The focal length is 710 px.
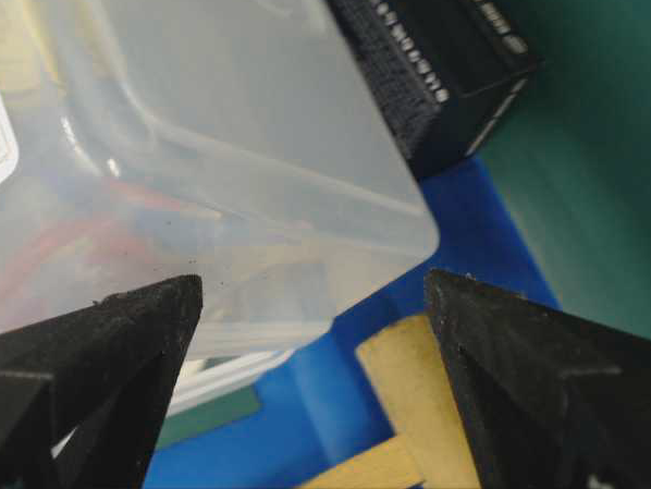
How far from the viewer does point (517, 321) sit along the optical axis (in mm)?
109

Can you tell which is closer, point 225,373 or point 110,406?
point 110,406

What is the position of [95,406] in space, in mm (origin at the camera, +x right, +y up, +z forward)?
(-33, -24, 102)

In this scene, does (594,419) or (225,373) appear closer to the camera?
(594,419)

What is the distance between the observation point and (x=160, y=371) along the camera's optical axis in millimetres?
133

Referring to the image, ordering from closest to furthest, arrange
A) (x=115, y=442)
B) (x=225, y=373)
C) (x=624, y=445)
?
1. (x=624, y=445)
2. (x=115, y=442)
3. (x=225, y=373)

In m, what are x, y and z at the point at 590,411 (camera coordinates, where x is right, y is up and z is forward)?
(0.030, -0.019, 0.080)

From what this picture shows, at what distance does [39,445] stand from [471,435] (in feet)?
0.242

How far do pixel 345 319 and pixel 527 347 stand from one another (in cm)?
28.2

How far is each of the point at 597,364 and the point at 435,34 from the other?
0.894 ft

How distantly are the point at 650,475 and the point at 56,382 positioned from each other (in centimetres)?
7.1

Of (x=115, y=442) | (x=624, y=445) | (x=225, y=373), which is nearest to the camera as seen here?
(x=624, y=445)

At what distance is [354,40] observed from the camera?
1.237 ft

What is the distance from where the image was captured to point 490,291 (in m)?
0.131

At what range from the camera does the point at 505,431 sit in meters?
0.121

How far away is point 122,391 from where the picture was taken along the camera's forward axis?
4.99 inches

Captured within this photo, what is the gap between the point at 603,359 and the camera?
9.2cm

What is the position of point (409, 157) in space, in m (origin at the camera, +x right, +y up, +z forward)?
(0.045, 0.047, 0.380)

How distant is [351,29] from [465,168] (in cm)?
10.4

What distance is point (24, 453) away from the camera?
81mm

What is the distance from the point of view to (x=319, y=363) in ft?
1.210

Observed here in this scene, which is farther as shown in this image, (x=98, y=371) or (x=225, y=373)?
(x=225, y=373)
